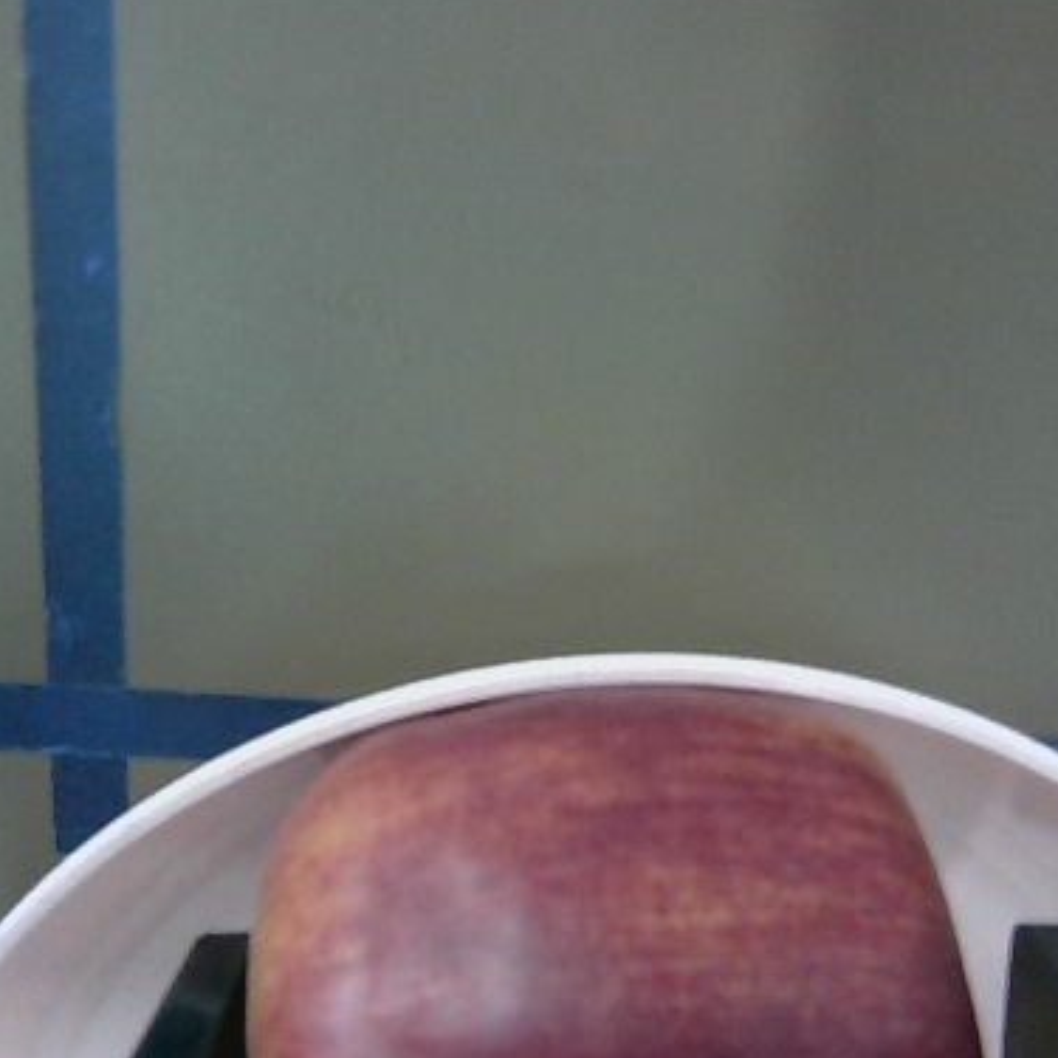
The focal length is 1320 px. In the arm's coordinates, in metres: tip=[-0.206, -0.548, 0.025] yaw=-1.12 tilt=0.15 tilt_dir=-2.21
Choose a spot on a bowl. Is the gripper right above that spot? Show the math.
Bowl: at (1034, 842)
Spot straight below the gripper: (634, 975)
Gap right in the image ≈ 0.053 m
Gap up in the image ≈ 0.010 m
Image right, in the arm's axes = (cos(yaw), sin(yaw)) = (cos(-1.12), sin(-1.12)) = (0.436, -0.900)
Image up, in the arm's axes = (-sin(yaw), cos(yaw)) = (0.900, 0.436)
Move = gap right × image right + gap up × image up = 0.053 × (0.436, -0.900) + 0.010 × (0.900, 0.436) = (0.032, -0.043) m
Goal = tip + move = (-0.206, -0.548) + (0.032, -0.043) = (-0.174, -0.591) m
Length of the move = √(0.032² + (-0.043)²) = 0.054 m
Lined up (within 0.02 m)? 0.054 ≥ 0.02, so no
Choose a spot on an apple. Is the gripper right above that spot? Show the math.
Apple: at (613, 1042)
Spot straight below the gripper: (634, 975)
Gap right in the image ≈ -0.007 m
Gap up in the image ≈ 0.023 m (as if seen from straight overhead; perspective puts the point's pixel below the landing spot)
Image right, in the arm's axes = (cos(yaw), sin(yaw)) = (cos(-1.12), sin(-1.12)) = (0.436, -0.900)
Image up, in the arm's axes = (-sin(yaw), cos(yaw)) = (0.900, 0.436)
Move = gap right × image right + gap up × image up = -0.007 × (0.436, -0.900) + 0.023 × (0.900, 0.436) = (0.018, 0.016) m
Goal = tip + move = (-0.206, -0.548) + (0.018, 0.016) = (-0.188, -0.532) m
Length of the move = √(0.018² + 0.016²) = 0.024 m
Lined up (within 0.02 m)? 0.024 ≥ 0.02, so no
